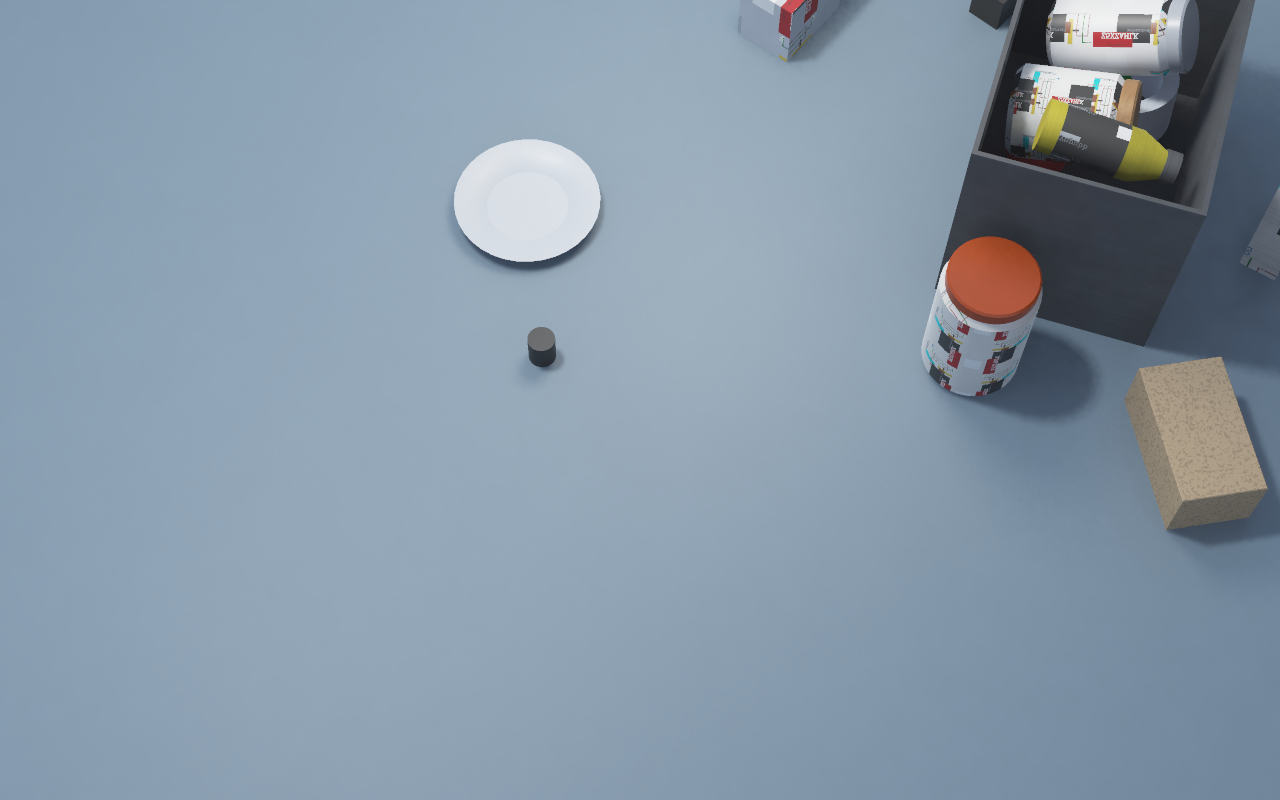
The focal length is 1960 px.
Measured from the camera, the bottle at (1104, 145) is 5.5 ft away.
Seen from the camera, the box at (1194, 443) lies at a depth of 5.6 ft.
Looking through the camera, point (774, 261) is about 6.1 ft away.
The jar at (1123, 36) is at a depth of 5.7 ft.
